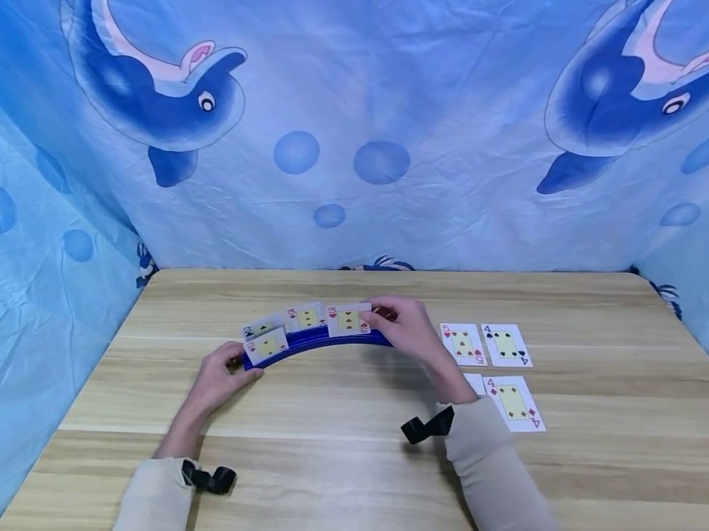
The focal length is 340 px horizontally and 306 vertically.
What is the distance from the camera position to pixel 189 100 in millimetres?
459

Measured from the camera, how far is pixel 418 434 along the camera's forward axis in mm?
415

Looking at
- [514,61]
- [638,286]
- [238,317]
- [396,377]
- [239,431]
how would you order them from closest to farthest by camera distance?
1. [514,61]
2. [239,431]
3. [396,377]
4. [238,317]
5. [638,286]

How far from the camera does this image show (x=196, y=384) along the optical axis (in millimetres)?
480

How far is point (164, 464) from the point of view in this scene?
39.4cm

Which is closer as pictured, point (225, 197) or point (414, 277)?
point (225, 197)

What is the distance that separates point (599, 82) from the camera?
0.449 meters

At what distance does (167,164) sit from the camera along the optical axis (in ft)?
1.751

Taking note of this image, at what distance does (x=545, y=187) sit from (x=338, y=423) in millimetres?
520

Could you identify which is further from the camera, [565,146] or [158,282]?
[158,282]

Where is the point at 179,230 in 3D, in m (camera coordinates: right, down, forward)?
(-0.340, -0.075, 0.650)

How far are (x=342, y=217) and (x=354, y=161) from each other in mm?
117

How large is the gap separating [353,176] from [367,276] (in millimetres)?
240

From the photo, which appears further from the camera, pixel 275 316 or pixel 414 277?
pixel 414 277

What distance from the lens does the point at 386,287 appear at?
68.9 centimetres

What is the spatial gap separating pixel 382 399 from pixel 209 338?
1.040 ft

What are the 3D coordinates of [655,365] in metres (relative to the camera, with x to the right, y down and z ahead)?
(0.483, 0.178, 0.574)

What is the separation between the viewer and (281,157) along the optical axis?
532 millimetres

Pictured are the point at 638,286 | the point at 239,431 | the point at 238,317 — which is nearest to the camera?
the point at 239,431

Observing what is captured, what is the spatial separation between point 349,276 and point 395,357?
0.216 metres

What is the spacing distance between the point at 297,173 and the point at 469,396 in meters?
0.433

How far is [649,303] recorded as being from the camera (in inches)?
26.13

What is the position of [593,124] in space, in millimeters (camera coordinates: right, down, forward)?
(330, -218, 490)
